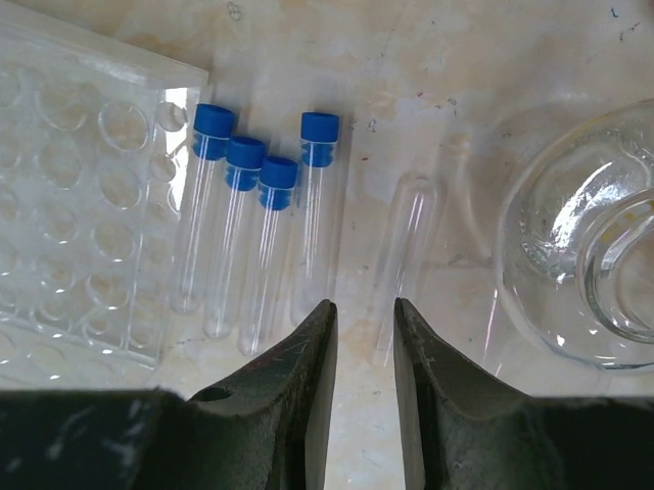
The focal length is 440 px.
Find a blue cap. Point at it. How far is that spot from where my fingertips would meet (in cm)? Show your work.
Where the fingertips would meet: at (365, 309), depth ≈ 14.9 cm
Blue cap: at (321, 125), depth ≈ 14.7 cm
Forward = object depth - fingertip depth = 14.7 - 14.9 = -0.2 cm
Right of the fingertips ≈ -1.5 cm
Down from the fingertips ≈ -6.1 cm
Distance = √(forward² + right² + down²) = √((-0.2)² + (-1.5)² + (-6.1)²) = 6.3 cm
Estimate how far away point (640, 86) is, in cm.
14.4
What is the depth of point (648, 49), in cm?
14.0
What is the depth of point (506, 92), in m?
0.148
